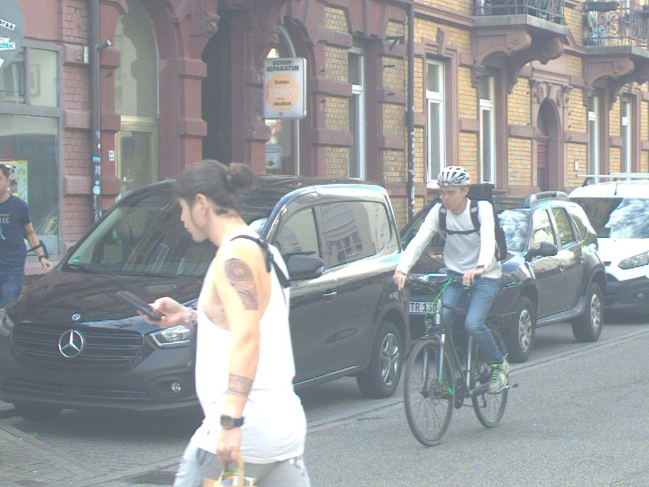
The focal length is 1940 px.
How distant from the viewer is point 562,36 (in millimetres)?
33481

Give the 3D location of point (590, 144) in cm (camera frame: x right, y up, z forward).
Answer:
(515, 190, 3742)

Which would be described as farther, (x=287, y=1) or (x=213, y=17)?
(x=287, y=1)

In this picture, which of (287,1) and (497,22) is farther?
(497,22)

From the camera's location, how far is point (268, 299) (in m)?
5.81

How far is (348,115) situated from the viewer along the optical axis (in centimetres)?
2685

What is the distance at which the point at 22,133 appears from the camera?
19572 millimetres

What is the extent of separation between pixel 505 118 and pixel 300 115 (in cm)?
1003

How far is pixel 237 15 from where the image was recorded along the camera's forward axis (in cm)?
2391

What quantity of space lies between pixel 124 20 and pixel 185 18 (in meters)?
1.56

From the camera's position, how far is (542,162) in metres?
34.7

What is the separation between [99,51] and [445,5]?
34.3 feet

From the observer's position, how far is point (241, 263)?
5.85 m

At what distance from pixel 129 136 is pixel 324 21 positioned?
524cm

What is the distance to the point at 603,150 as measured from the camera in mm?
38199

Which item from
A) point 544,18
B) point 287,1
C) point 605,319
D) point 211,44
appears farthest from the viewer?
point 544,18

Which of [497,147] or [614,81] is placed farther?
[614,81]

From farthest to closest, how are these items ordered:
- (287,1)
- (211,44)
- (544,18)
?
1. (544,18)
2. (287,1)
3. (211,44)

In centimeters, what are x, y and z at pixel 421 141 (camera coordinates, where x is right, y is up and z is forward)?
(147, 153, 2930)

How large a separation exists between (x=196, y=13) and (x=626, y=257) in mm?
6238

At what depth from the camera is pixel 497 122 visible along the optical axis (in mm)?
32906

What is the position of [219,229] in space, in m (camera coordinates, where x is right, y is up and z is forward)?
(-0.33, 0.04, 6.08)

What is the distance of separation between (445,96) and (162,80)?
8.70 m
